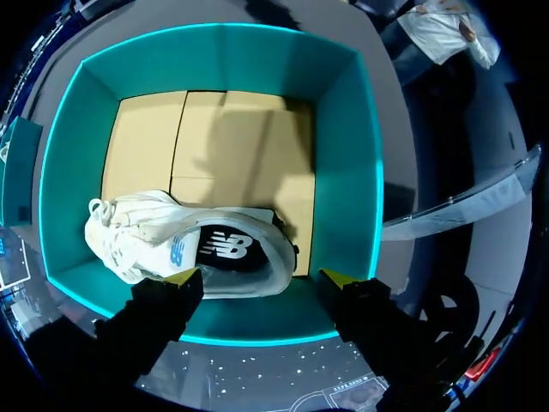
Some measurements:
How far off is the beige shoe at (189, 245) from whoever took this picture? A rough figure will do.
145 mm
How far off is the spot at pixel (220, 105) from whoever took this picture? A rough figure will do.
244 mm
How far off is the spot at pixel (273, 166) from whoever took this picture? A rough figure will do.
258 mm
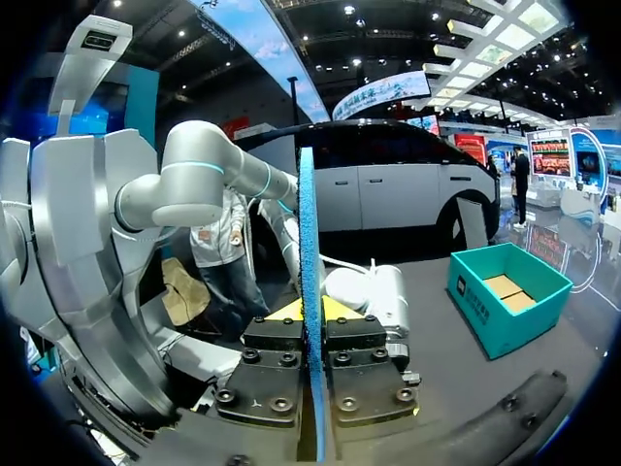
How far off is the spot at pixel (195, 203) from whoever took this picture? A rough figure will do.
292 mm
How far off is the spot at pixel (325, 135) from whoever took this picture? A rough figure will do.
2484 mm
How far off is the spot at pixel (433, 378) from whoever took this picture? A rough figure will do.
293 mm
